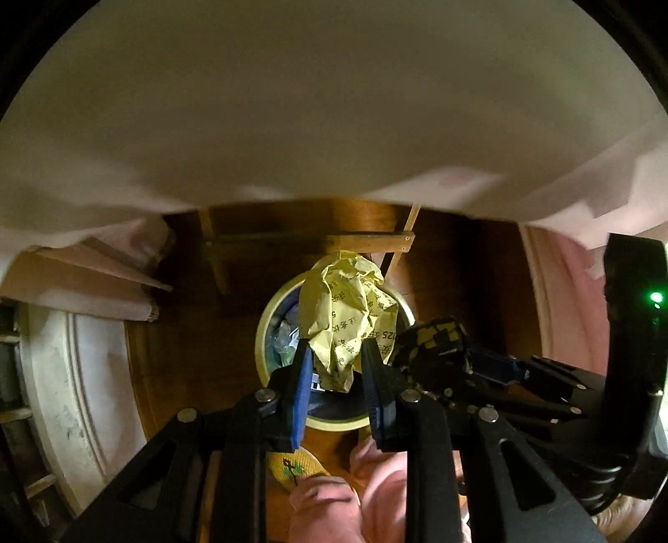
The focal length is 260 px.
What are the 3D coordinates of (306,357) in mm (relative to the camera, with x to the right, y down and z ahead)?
(-11, 32, 107)

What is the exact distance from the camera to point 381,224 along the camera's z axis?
0.66 metres

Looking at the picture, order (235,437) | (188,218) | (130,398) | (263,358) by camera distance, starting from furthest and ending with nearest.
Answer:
(188,218), (130,398), (263,358), (235,437)

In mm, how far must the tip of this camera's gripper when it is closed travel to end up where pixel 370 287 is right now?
37

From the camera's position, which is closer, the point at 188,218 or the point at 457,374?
the point at 457,374

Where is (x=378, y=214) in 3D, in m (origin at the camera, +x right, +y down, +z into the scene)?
(0.121, -0.180, 0.665)

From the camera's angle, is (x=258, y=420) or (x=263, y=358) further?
(x=263, y=358)

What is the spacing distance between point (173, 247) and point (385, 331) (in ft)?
1.86

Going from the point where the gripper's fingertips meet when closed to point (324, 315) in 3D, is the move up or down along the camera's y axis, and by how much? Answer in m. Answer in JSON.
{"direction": "up", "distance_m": 0.020}

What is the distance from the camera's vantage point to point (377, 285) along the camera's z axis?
132 mm

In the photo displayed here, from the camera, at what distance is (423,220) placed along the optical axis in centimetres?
70.5

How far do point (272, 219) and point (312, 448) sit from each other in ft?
1.83

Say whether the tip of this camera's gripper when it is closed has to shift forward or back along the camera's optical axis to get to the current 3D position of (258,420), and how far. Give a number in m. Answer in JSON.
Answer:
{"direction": "back", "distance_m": 0.065}

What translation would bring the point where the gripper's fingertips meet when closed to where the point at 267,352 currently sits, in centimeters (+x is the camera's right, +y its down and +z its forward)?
(-9.1, 6.4, 21.1)

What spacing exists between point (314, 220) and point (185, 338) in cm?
41.8

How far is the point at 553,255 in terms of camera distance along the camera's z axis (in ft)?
1.18

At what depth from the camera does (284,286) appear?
1.114 ft

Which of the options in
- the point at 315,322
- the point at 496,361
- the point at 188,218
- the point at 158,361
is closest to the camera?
the point at 315,322

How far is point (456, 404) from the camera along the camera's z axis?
0.11 metres

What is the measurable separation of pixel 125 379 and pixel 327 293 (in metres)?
0.54

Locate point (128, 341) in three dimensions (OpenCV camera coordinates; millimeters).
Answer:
(-445, 129, 420)

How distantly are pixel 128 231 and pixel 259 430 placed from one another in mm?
428

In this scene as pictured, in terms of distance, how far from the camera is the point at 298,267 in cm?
58.5

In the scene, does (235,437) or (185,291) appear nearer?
(235,437)

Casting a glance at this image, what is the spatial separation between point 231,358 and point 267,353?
9.23 inches

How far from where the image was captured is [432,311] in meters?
0.66

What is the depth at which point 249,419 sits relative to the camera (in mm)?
64
